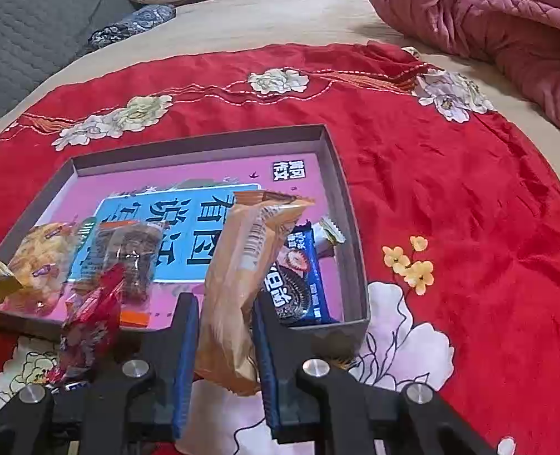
Is the spot at pixel (x=101, y=178) farther from the camera than the spot at pixel (x=471, y=87), or is it the other way around? the spot at pixel (x=471, y=87)
distance camera the spot at pixel (x=301, y=145) 34.7 centimeters
How far does the spot at pixel (x=276, y=359) sit from the spot at pixel (x=301, y=145)? 29.0 centimeters
Give me the depth of the spot at pixel (x=77, y=95). 57.7 centimeters
The spot at pixel (x=175, y=379) is how far from the camera? 7.5 centimeters
i need the depth for the spot at pixel (x=147, y=231) 24.4 centimeters
